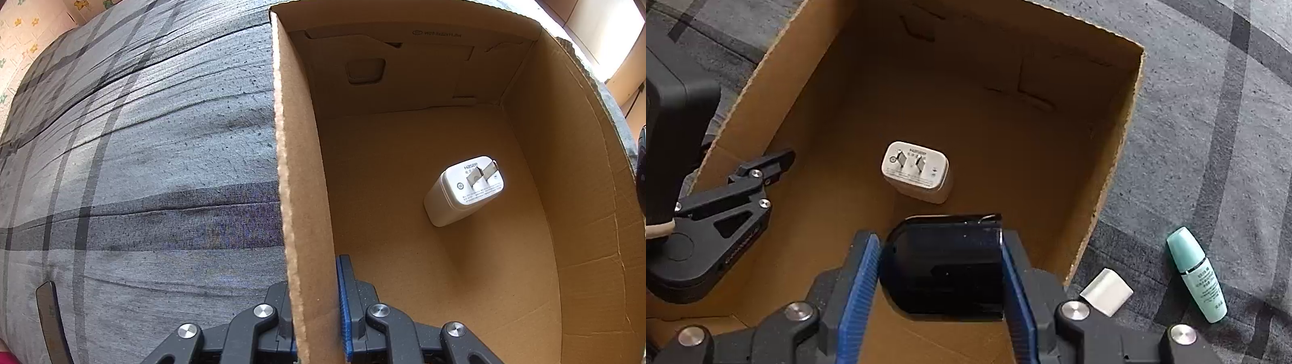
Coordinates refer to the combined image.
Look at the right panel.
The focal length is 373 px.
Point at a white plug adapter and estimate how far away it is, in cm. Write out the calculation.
Pixel: (916, 171)
Edges: (882, 161), (951, 182)
Apparent size = √((951 − 882)² + (182 − 161)²) = 72 px
Physical size ≈ 4.8 cm
Distance = focal length × physical size / apparent size = 373 × 4.8 / 72 = 24.9 cm
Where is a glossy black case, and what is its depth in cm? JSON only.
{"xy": [945, 264], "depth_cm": 10.6}
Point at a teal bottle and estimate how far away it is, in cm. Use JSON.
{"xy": [1197, 273], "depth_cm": 22.4}
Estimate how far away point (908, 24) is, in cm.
28.1
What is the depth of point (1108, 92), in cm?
23.4
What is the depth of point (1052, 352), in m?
0.07
